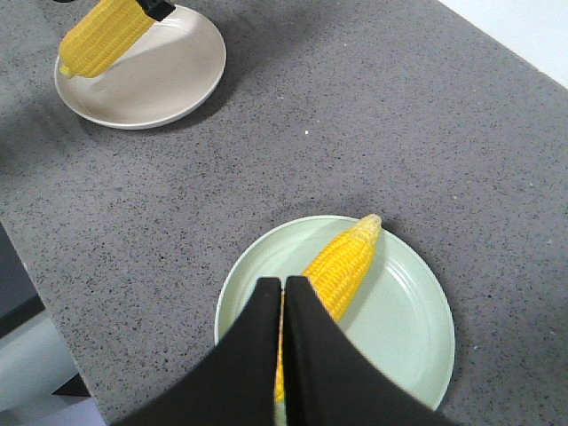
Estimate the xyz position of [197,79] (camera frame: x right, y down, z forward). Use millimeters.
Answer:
(-104, -142, 518)

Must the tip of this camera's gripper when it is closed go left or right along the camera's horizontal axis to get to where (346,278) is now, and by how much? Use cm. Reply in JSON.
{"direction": "right", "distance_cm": 5.0}

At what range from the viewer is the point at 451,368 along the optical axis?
34.7 cm

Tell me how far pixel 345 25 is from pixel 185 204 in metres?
0.322

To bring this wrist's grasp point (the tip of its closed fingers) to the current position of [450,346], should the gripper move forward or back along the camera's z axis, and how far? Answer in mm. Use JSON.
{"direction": "forward", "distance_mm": 235}

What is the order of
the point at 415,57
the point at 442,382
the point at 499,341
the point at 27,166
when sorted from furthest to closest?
the point at 415,57
the point at 27,166
the point at 499,341
the point at 442,382

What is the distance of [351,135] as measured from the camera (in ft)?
1.616

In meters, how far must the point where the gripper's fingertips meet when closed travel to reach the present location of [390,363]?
0.283

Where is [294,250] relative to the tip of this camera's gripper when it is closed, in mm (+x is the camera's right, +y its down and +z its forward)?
(8, 18, 288)

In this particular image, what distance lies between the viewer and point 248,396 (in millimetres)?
65

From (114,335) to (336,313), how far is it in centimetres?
19.6

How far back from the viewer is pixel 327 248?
377 mm

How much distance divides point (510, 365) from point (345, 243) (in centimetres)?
17.1

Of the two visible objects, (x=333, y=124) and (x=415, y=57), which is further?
(x=415, y=57)

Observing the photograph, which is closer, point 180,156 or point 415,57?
point 180,156

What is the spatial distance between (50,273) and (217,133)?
21.9 centimetres

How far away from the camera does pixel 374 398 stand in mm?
65

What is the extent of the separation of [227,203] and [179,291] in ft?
0.327

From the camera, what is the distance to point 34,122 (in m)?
0.501

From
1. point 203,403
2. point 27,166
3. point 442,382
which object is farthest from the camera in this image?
point 27,166

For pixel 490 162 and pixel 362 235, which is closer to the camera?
pixel 362 235

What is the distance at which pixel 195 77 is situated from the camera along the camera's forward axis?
52.1 centimetres

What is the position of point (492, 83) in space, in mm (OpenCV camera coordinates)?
(246, -138, 528)

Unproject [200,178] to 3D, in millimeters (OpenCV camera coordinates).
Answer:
(-90, -22, 465)

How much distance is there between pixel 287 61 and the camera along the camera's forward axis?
1.795 ft

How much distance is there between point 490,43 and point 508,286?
321 mm

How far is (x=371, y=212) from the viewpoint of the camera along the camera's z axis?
0.445m
